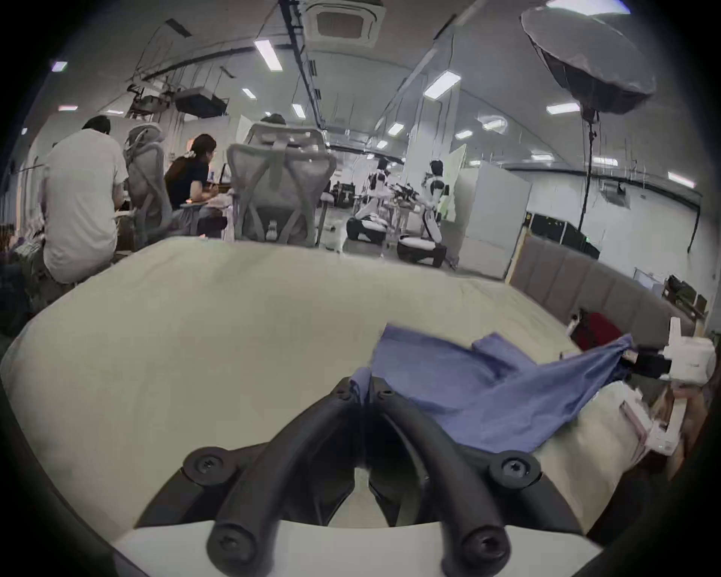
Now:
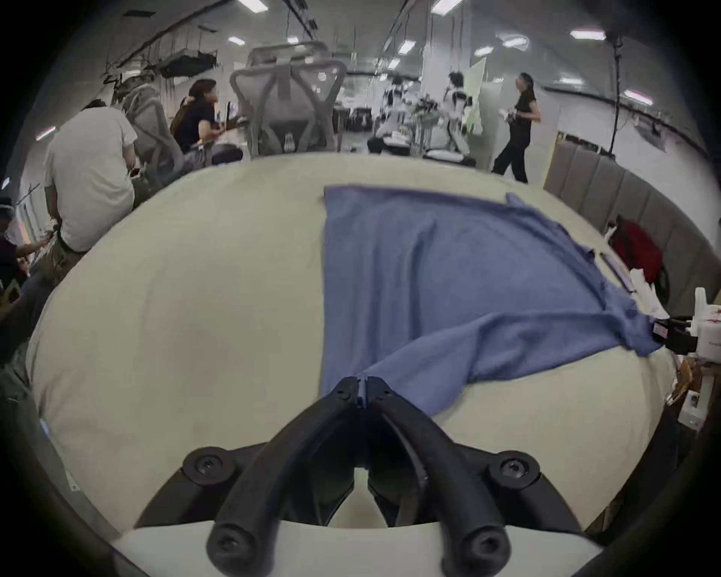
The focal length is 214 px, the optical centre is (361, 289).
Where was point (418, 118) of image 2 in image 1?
[397, 203]
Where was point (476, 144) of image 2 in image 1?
[448, 229]
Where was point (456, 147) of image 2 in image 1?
[429, 235]
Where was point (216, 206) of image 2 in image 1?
[196, 309]
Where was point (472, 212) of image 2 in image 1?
[434, 347]
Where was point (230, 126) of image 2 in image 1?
[221, 190]
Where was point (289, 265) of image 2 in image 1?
[267, 416]
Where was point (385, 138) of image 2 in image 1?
[364, 220]
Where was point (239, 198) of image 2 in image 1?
[218, 305]
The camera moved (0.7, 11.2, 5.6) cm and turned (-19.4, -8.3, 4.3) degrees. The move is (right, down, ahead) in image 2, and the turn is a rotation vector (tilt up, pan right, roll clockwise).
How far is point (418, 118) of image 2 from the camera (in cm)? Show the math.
In image 1: (397, 203)
Lens distortion: too large to triangulate
Depth by eye ≈ 268.1 cm
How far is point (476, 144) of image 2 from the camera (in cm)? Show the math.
In image 1: (448, 229)
Lens distortion: too large to triangulate
Depth by eye ≈ 252.6 cm
